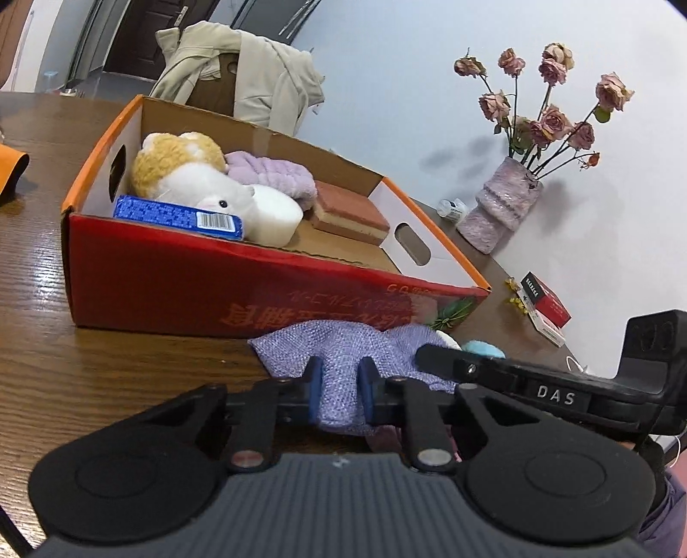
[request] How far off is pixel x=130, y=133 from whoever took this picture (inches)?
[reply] From the lens, pixel x=130, y=133 is about 8.0 in away.
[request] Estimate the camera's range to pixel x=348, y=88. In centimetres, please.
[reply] Pixel x=348, y=88 appears at a camera distance of 146.7 cm.
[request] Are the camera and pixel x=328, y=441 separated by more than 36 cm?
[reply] No
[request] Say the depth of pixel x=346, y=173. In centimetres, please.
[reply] The z-distance from the camera to pixel x=346, y=173 is 39.8 cm.
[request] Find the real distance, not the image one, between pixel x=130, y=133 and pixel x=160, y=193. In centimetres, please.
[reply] The Euclidean distance from pixel x=130, y=133 to pixel x=160, y=193 measures 7.4 cm.
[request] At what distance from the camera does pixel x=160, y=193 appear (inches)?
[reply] From the viewpoint of this photo, pixel x=160, y=193 is 8.0 in away.
